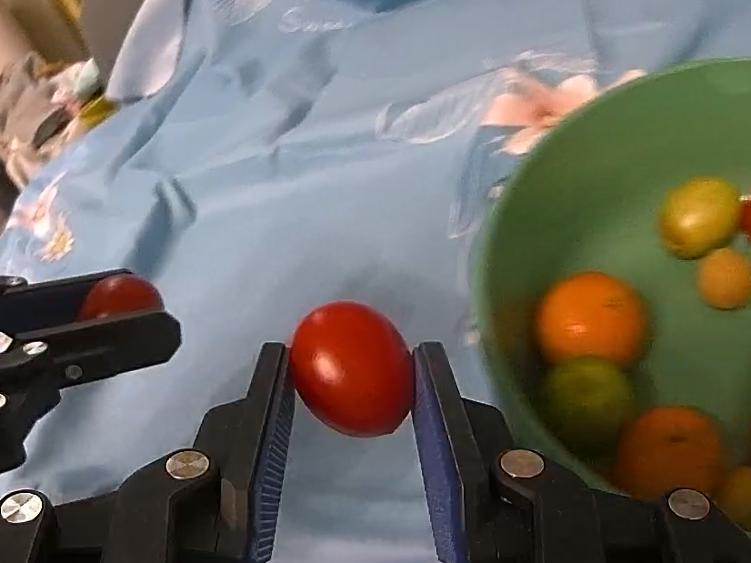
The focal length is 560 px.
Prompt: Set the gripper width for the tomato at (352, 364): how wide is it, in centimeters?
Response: Approx. 2.5 centimeters

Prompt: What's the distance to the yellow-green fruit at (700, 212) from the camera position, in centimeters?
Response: Approx. 21.5 centimeters

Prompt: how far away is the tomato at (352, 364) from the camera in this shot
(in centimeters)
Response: Approx. 10.8 centimeters

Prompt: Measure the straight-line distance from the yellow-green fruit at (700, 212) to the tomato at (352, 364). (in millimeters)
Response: Approx. 191 millimeters

